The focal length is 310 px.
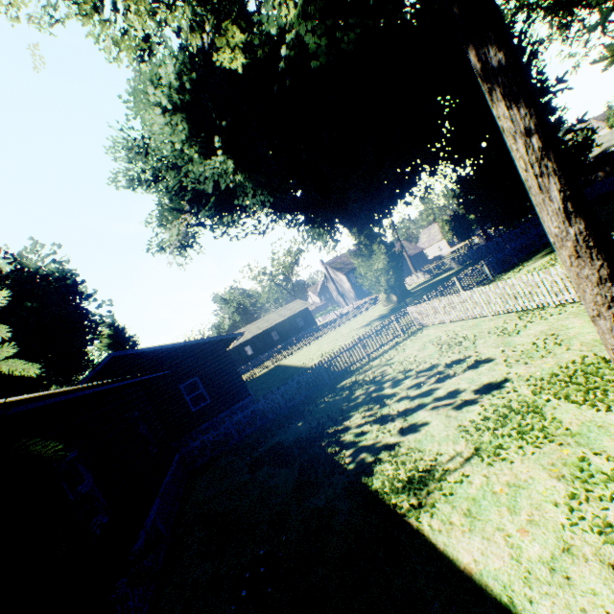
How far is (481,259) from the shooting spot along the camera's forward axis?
104 ft

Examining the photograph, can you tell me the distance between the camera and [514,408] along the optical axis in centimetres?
620

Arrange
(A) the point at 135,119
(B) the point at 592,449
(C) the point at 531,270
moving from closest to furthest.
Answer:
1. (B) the point at 592,449
2. (C) the point at 531,270
3. (A) the point at 135,119

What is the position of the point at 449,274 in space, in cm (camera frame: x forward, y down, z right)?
(3241, -339, 1504)

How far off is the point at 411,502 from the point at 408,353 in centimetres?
882

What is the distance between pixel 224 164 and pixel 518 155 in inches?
777

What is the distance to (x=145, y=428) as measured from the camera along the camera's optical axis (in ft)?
36.8

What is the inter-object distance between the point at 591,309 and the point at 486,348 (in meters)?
5.02

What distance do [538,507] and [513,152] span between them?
5.32 metres

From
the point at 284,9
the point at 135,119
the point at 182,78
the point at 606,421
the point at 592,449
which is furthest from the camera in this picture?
the point at 135,119

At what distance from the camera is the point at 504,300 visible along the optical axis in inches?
457

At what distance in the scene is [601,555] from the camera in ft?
10.7

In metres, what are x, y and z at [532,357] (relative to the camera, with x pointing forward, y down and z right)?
(7.83, 1.28, 5.76)

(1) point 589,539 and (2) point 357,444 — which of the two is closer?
(1) point 589,539

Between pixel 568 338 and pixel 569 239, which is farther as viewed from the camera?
pixel 568 338

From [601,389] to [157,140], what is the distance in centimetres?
3051

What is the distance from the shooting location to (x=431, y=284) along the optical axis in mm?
32562

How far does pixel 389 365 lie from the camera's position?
531 inches

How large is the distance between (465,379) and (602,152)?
2022 inches

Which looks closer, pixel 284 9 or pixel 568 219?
pixel 568 219

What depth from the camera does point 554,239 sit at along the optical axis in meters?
5.09

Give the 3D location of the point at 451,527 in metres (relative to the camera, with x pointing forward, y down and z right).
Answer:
(4.48, 3.21, 2.11)

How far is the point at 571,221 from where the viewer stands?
188 inches
